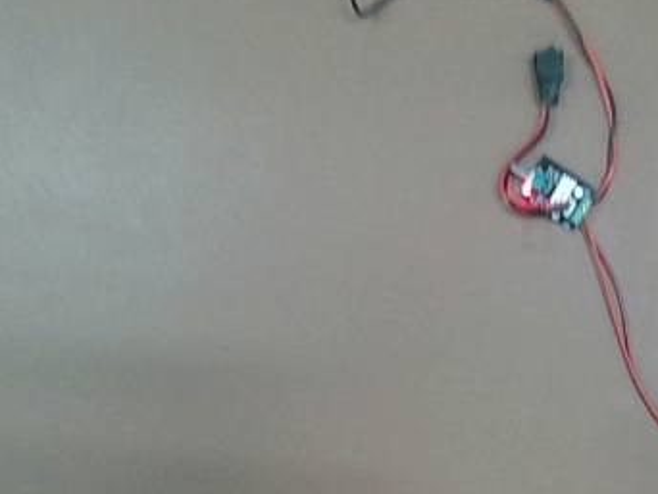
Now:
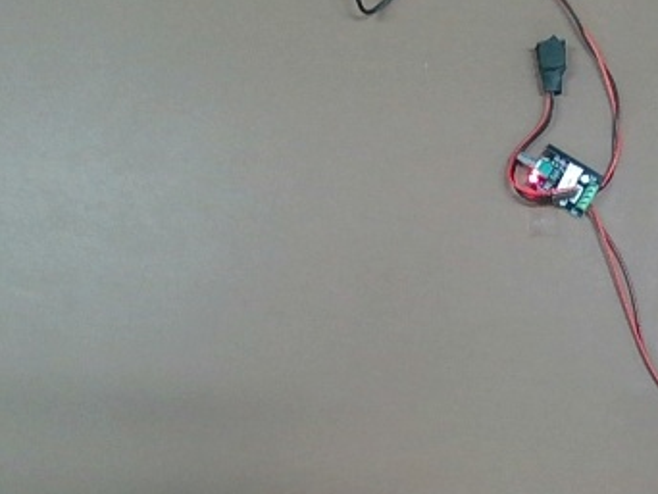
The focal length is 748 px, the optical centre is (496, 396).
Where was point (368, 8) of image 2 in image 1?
[363, 11]
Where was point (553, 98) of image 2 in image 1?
[549, 109]
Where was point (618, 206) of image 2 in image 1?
[611, 221]
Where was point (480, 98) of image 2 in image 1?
[474, 106]
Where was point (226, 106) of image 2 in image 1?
[215, 105]
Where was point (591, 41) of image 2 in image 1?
[590, 52]
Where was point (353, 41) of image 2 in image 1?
[347, 43]
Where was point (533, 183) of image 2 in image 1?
[526, 195]
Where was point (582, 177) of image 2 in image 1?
[575, 190]
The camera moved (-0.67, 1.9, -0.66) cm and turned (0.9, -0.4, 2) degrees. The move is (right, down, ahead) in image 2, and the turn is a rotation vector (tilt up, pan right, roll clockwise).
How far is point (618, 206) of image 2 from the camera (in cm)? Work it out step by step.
In image 1: (611, 221)
Lens distortion: small
Without the rotation = (611, 221) rotated by (-0.9, 0.4, -2) degrees = (610, 229)
Shift in y = 229 - 206 = 23 px
Pixels from centre = 229 - 396 = -167 px
Depth = (focal length × move down - pixels from centre × move ahead) / shift = (748 × 1.9 - (-167) × (-0.66)) / 23 = (1421.2 - 110.22) / 23 = 1310.98 / 23 = 57.0 cm
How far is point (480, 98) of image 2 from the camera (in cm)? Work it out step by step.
In image 1: (474, 106)
Lens distortion: small
Without the rotation = (474, 106) rotated by (-0.9, 0.4, -2) degrees = (469, 120)
Shift in y = 120 - 98 = 22 px
Pixels from centre = 120 - 396 = -276 px
Depth = (focal length × move down - pixels from centre × move ahead) / shift = (748 × 1.9 - (-276) × (-0.66)) / 22 = (1421.2 - 182.16) / 22 = 1239.04 / 22 = 56.3 cm
